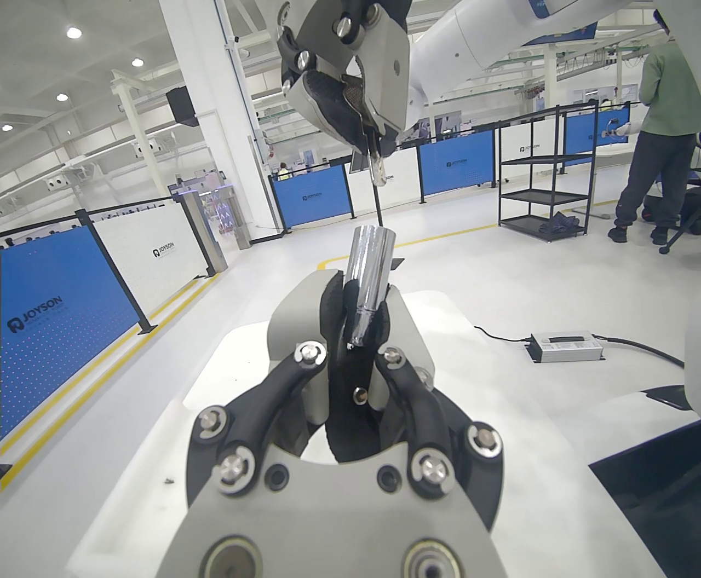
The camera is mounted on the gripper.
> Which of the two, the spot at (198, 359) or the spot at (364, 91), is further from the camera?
spot at (198, 359)
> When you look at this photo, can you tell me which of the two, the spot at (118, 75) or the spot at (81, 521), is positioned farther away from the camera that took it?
spot at (118, 75)
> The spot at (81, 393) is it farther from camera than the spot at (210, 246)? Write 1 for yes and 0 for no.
0
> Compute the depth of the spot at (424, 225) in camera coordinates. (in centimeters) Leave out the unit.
361
